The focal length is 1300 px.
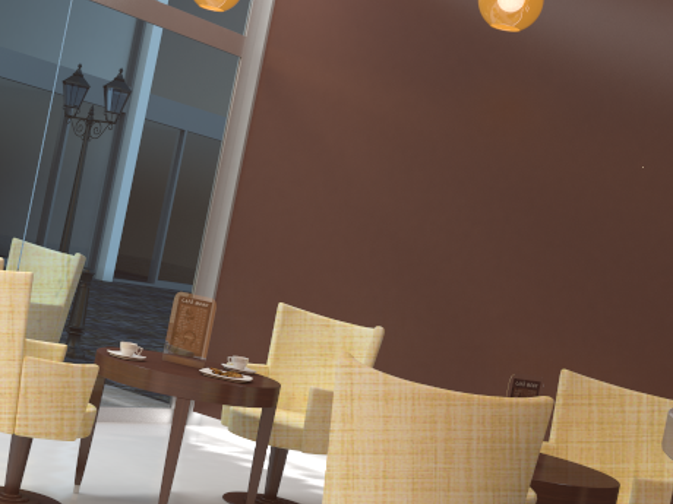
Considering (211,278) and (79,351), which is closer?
(79,351)

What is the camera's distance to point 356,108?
825 centimetres

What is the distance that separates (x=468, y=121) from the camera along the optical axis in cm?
775

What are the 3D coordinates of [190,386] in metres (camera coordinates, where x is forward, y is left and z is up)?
(5.62, 0.63, -0.58)

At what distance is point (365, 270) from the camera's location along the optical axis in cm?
807

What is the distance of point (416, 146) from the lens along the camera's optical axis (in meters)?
7.95

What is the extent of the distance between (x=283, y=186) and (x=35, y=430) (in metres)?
3.55

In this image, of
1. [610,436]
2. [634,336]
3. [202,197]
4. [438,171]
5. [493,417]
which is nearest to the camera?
[493,417]

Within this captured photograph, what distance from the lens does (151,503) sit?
6129 mm

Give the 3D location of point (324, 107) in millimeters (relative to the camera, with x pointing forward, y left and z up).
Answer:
(8401, 81, 937)

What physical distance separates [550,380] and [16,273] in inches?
127

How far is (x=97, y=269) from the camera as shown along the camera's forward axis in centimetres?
792

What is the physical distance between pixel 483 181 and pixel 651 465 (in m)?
2.34

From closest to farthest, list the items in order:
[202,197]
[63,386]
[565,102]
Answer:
1. [63,386]
2. [565,102]
3. [202,197]

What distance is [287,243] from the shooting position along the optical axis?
8.44 meters

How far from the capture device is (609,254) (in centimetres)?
705

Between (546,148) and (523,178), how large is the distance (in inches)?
8.7

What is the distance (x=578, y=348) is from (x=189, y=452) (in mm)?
2378

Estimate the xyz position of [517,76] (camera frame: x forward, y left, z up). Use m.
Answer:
(7.59, -1.05, 1.02)

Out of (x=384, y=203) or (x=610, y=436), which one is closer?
(x=610, y=436)

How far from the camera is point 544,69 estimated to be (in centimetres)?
747

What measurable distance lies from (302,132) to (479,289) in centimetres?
172

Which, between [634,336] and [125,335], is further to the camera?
[125,335]
